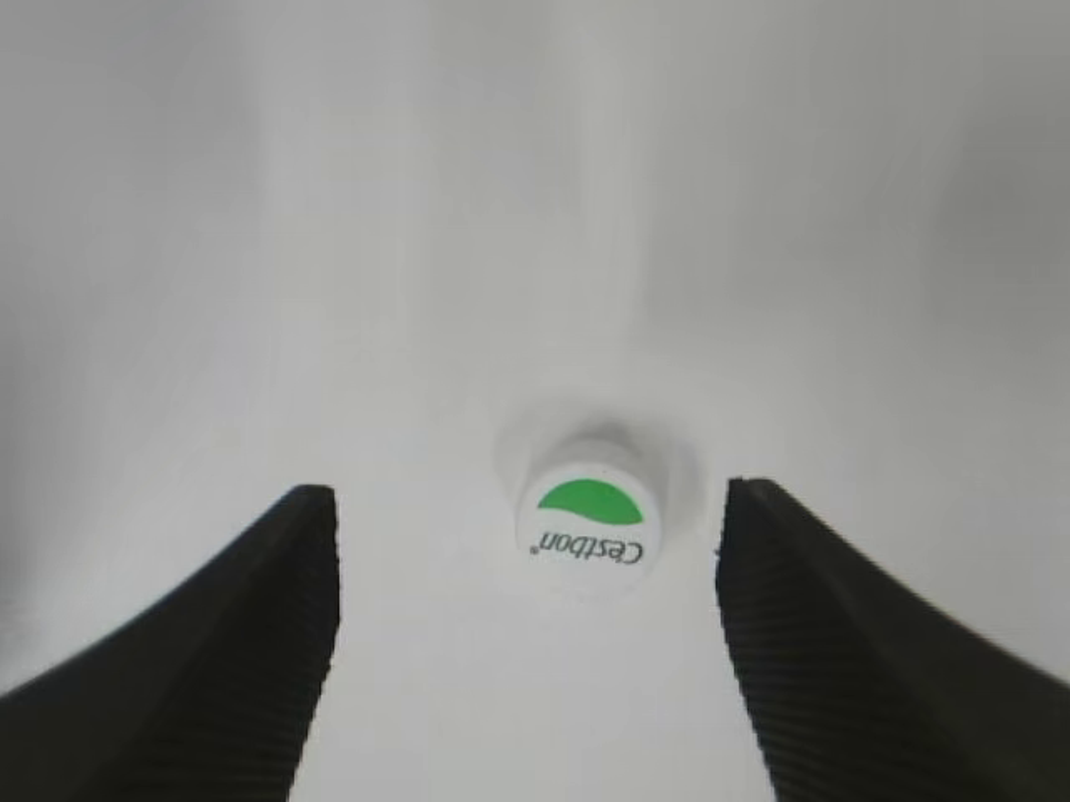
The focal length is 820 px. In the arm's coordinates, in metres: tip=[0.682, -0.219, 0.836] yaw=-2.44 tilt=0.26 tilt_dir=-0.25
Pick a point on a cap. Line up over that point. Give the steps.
Cap: at (592, 512)
Spot straight below the gripper: (559, 452)
Gap right in the image ≈ 0.007 m
Gap up in the image ≈ -0.012 m
Image right, in the arm's axes = (cos(yaw), sin(yaw)) = (cos(-2.44), sin(-2.44)) = (-0.764, -0.645)
Image up, in the arm's axes = (-sin(yaw), cos(yaw)) = (0.645, -0.764)
Move = gap right × image right + gap up × image up = 0.007 × (-0.764, -0.645) + (-0.012) × (0.645, -0.764) = (-0.013, 0.005) m
New position = tip + move = (0.682, -0.219) + (-0.013, 0.005) = (0.669, -0.214) m
Distance to move = √((-0.013)² + 0.005²) = 0.014 m
Lined up already (within 0.02 m)? 0.014 < 0.02, so yes
